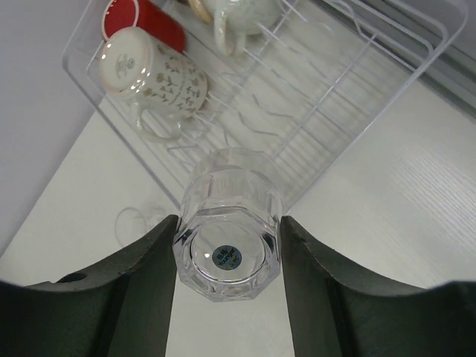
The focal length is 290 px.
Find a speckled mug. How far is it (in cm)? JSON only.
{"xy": [144, 74], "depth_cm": 32.7}
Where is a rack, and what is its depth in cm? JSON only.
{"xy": [309, 83], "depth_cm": 38.3}
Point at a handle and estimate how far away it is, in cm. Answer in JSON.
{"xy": [143, 132], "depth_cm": 36.4}
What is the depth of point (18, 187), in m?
0.577
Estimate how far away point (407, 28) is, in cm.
32.8
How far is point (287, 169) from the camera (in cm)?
39.4
